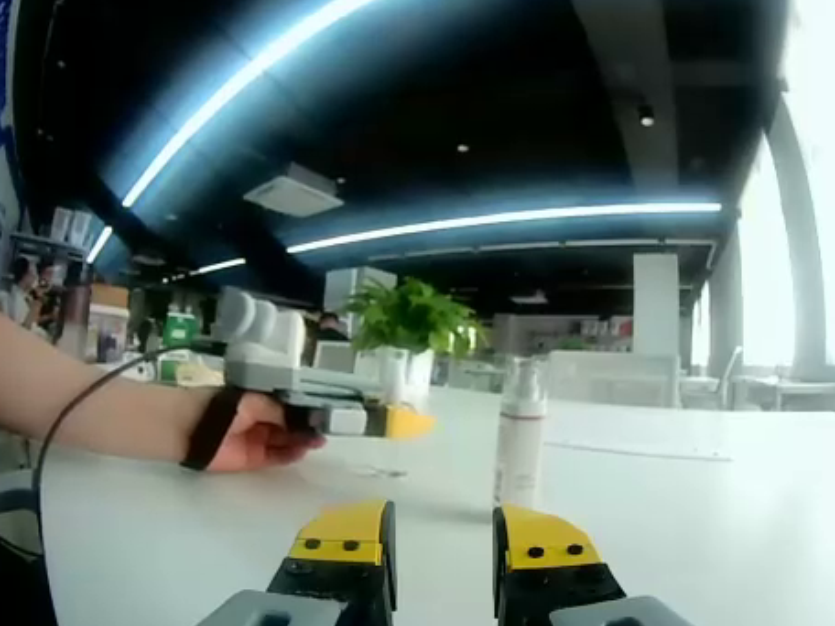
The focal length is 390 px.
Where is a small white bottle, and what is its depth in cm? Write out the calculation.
Location: (519, 434)
Opposite edges: (499, 430), (543, 434)
Size in pixels = √((543 − 499)² + (434 − 430)²) = 44 px
True size ≈ 3.2 cm
Depth = focal length × true size ÷ size in pixels = 390 × 3.2 ÷ 44 = 28.4 cm
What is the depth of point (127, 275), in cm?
438.1
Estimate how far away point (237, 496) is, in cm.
23.8
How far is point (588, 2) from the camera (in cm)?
153.2
